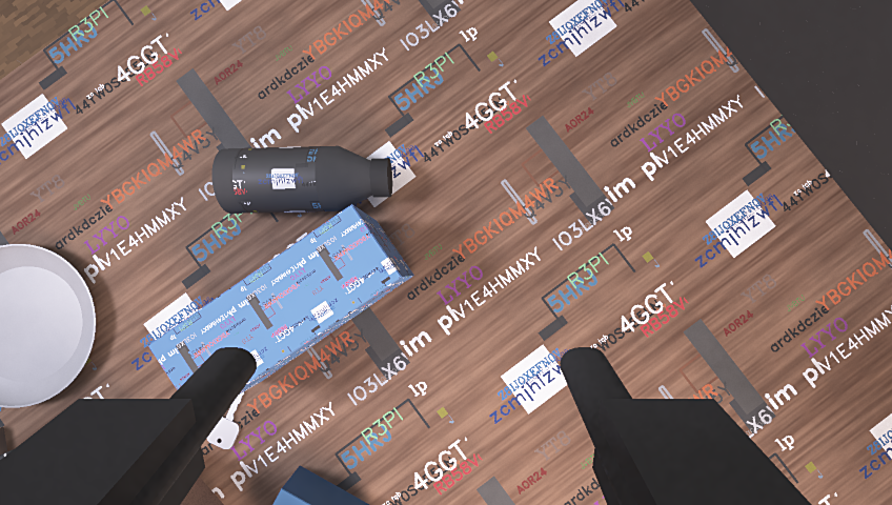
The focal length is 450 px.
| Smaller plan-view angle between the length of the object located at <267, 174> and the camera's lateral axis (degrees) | 1 |
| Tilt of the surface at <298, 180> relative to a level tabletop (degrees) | 13 |
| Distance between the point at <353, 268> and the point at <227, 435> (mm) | 203 |
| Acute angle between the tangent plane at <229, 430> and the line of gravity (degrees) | 90 |
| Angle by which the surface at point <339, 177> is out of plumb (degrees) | 63 |
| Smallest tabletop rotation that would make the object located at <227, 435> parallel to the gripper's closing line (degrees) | 66 |
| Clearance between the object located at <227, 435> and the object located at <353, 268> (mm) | 14 |
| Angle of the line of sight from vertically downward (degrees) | 2 |
